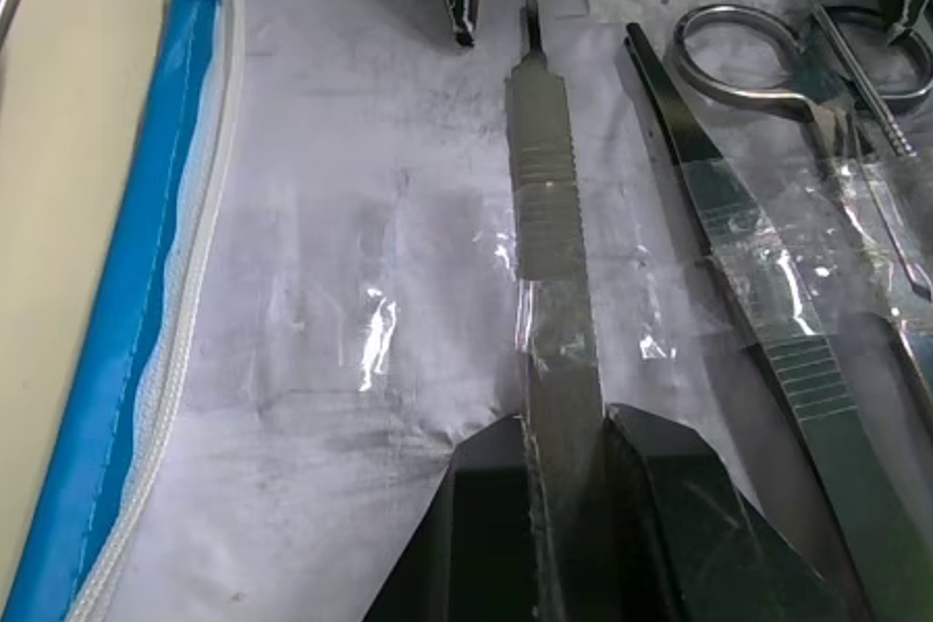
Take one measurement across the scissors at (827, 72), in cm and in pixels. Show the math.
Real size ~ 3.9 cm
Opposite edges: (700, 6), (903, 112)
Size in the image = sqrt((903 - 700)**2 + (112 - 6)**2) = 229 px
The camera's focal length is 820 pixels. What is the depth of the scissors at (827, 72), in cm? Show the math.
Distance = focal length * real size / size in the image = 820 * 3.9 / 229 = 14.0 cm
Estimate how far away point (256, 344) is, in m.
0.105
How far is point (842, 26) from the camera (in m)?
0.143
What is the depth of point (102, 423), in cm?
9.8
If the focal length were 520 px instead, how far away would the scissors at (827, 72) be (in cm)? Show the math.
Distance = focal length * real size / size in the image = 520 * 3.9 / 229 = 8.9 cm
